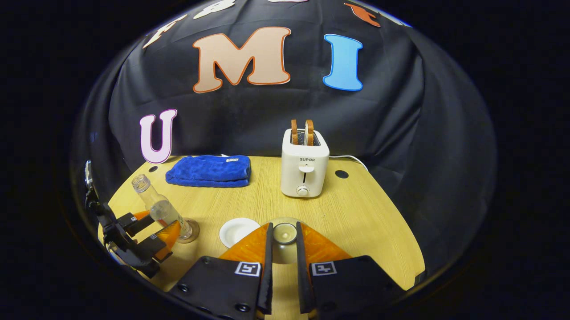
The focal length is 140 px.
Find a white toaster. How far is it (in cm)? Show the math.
Pixel: (303, 158)
Edge pixels: (281, 162), (327, 164)
Size in pixels = sqrt((327 - 281)^2 + (164 - 162)^2) = 46 px
Actual size: about 11.6 cm
Depth = focal length * actual size / size in pixels = 140 * 11.6 / 46 = 35.3 cm
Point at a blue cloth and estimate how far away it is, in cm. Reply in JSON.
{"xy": [205, 170], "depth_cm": 48.9}
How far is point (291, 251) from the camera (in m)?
0.112
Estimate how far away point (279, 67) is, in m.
0.421
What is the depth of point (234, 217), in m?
0.342
